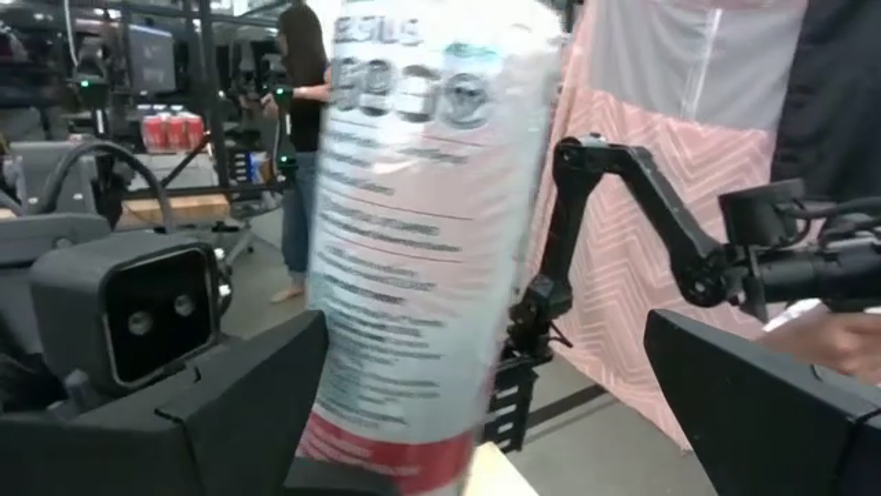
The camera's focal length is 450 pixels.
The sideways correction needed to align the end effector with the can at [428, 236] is 14 mm left.
